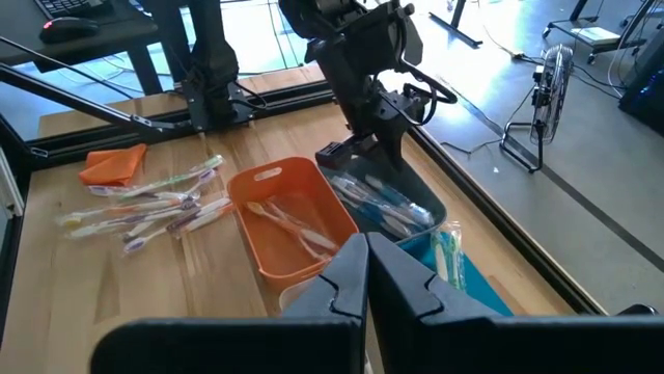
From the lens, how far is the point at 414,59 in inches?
15.49

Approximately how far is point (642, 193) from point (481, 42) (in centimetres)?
184.9

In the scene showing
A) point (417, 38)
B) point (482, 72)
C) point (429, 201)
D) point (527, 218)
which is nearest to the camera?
point (417, 38)

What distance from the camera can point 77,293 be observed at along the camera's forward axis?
0.469m

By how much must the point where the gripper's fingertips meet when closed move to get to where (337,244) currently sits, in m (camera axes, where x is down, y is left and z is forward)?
(0.070, 0.012, 0.411)

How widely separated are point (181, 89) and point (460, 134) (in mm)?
1746

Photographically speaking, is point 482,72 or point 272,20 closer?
point 482,72

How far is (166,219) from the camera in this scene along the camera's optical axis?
554mm

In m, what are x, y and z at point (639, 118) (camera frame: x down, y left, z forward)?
(-0.470, -2.077, 2.303)

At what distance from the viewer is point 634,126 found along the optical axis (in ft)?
7.399

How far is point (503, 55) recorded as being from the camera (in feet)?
9.557

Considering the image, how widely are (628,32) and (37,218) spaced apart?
3.903 meters

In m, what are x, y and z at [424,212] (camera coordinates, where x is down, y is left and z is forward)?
(0.039, -0.135, 0.526)

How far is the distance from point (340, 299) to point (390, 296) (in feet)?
0.052

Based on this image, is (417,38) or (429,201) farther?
(429,201)

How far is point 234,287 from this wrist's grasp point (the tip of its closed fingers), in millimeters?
432

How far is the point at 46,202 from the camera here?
0.572 m

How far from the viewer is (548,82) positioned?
179.7cm

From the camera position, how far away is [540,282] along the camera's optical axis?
20.39 inches

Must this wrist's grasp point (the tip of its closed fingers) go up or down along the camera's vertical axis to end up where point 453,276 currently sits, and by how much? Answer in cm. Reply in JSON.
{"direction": "down", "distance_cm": 10.2}

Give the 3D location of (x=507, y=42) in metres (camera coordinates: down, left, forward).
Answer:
(-1.317, -1.537, 3.036)

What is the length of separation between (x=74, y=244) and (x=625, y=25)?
4181 millimetres

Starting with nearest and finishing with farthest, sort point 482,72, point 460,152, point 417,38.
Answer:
point 417,38, point 460,152, point 482,72

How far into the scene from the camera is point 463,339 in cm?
4.3

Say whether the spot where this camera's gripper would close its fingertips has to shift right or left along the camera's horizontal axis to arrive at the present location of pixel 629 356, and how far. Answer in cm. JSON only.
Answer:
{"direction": "right", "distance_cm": 2.1}

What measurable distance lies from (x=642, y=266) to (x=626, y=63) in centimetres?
221.6

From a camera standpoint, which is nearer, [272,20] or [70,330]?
[70,330]
